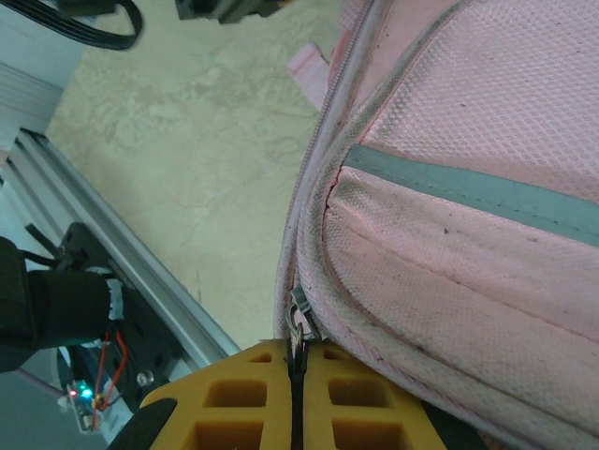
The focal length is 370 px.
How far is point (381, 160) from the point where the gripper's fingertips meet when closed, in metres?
0.057

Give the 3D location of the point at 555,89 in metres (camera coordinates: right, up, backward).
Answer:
(0.068, 0.035, -0.096)

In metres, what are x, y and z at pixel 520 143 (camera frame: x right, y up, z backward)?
(0.058, 0.020, -0.095)

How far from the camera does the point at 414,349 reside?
64 mm

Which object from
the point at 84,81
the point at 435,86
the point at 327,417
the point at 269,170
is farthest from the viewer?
the point at 84,81

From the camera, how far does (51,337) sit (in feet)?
0.876

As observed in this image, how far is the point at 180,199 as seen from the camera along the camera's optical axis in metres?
0.314

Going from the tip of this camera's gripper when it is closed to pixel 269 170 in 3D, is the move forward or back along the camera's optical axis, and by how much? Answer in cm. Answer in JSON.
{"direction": "forward", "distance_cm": 17.6}

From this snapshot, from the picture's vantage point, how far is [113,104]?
388mm

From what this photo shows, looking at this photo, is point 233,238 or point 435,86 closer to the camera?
point 435,86

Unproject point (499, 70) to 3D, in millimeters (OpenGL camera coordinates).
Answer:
(57, 43, -103)

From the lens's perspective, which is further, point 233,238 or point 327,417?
point 233,238

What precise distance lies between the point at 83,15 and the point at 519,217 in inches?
5.46

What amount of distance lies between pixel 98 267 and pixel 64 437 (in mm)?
164

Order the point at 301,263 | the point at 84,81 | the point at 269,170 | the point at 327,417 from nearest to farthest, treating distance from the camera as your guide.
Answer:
the point at 327,417, the point at 301,263, the point at 269,170, the point at 84,81

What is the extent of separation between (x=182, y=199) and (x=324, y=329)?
0.259m

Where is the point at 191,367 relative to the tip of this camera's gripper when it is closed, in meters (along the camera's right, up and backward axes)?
(-0.081, -0.076, -0.186)

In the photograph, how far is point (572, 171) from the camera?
0.293ft

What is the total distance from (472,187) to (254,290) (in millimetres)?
191

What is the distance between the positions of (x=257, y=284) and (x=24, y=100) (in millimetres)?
442

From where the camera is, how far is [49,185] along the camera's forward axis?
432 mm

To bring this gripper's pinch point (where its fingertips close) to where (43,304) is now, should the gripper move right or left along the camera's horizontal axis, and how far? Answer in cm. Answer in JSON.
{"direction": "left", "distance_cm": 18.2}

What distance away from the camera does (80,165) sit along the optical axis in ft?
1.327

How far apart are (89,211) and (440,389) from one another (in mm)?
400

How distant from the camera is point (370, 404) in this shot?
0.071 meters

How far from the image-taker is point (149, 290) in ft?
1.010
